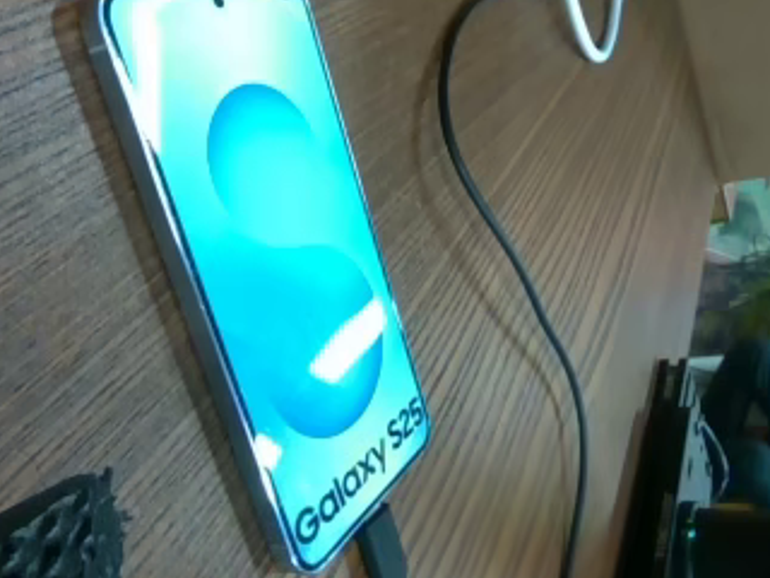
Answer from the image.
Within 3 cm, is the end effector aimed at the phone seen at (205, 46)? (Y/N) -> N
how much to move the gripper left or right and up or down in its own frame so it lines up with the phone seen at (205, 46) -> left: 6.8 cm; up: 3.4 cm
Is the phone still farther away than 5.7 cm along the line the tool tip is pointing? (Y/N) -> Y
